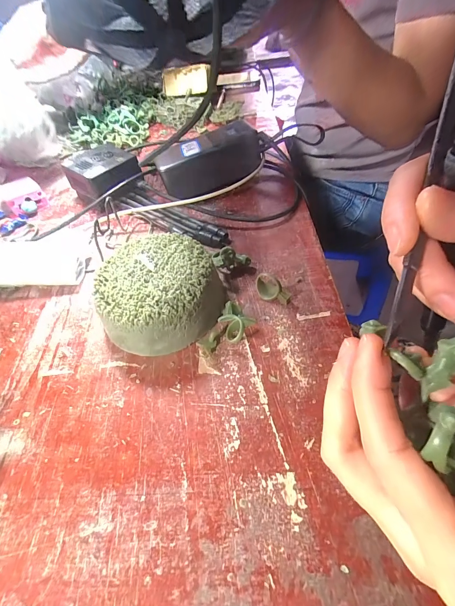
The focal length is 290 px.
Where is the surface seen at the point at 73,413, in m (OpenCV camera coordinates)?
(-0.114, 0.082, 0.215)

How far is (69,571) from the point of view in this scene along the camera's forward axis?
157 mm

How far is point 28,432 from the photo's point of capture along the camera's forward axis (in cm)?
20.9

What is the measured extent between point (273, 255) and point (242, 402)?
0.16m

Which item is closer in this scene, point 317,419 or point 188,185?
point 317,419

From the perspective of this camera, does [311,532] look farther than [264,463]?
No

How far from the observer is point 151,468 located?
0.19 m

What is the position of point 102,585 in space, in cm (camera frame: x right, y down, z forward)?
(-6.6, 14.9, 15.3)

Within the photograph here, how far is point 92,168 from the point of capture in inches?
14.32

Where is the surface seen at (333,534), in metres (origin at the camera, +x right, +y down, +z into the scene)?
(0.057, 0.125, 0.156)

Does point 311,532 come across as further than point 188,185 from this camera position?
No

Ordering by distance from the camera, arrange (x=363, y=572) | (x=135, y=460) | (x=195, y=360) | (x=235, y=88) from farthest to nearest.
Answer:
(x=235, y=88) > (x=195, y=360) > (x=135, y=460) > (x=363, y=572)

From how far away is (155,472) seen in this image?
18.4 cm

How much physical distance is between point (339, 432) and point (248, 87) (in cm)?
75.9

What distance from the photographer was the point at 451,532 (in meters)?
0.09

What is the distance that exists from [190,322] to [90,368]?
91 mm

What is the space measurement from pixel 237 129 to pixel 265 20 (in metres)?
0.11

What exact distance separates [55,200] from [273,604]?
48.9cm

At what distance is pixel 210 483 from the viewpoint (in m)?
0.18

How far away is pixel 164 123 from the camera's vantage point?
21.54 inches

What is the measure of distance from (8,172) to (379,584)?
68.5 centimetres

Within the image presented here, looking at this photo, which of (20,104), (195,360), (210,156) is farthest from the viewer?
(20,104)

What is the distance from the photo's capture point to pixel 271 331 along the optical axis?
24.3 centimetres
